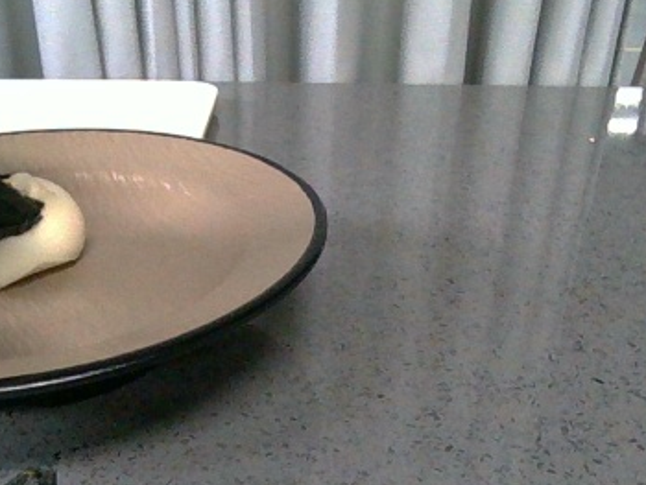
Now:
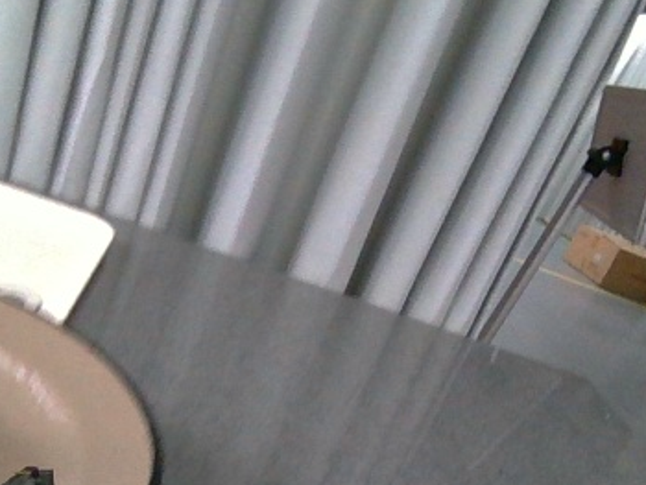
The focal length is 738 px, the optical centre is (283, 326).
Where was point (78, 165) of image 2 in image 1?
[164, 44]
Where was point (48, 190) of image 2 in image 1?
[146, 75]
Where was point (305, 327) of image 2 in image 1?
[432, 118]
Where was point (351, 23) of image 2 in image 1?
out of view
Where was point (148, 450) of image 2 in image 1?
[307, 196]
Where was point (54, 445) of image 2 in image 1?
[219, 225]
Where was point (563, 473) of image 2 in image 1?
out of view
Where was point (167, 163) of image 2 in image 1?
[246, 10]
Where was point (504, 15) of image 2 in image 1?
out of view
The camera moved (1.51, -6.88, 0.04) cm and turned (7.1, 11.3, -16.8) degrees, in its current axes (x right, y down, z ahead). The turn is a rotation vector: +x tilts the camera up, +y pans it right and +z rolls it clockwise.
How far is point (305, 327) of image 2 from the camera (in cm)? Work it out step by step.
Same point in image 1: (432, 118)
Lens distortion: small
Without the rotation = (432, 118) rotated by (-7.1, -11.3, 16.8) degrees = (322, 245)
Shift in y = 245 - 327 = -82 px
Pixels from centre = 245 - 326 = -81 px
Depth = (focal length * move down - pixels from centre * move ahead) / shift = (738 * (-6.88) - (-81) * 0.04) / (-82) = (-5077.44 - (-3.24)) / (-82) = -5074.2 / (-82) = 61.9 cm
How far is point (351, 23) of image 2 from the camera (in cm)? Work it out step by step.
Same point in image 1: out of view, so can't triangulate
Depth by eye ~ 66.0 cm
